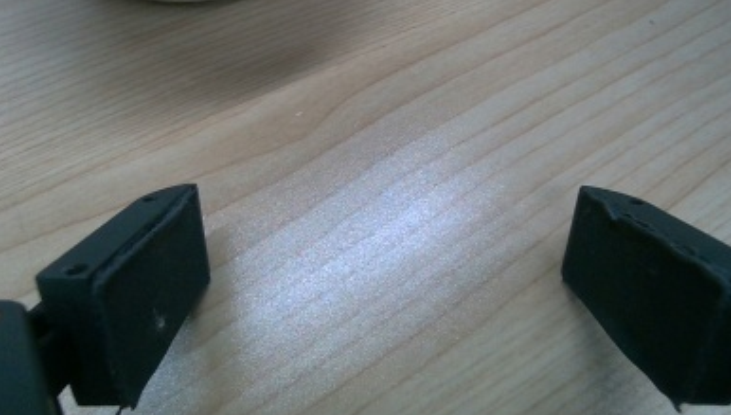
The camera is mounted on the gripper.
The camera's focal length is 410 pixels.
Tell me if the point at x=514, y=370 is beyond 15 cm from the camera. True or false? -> false
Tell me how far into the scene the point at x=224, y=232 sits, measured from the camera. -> 10.3 cm
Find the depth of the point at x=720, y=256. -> 5.9 cm
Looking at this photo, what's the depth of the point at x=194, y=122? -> 11.6 cm
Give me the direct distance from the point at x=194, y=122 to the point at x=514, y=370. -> 10.5 cm
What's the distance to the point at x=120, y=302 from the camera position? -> 6.2 cm
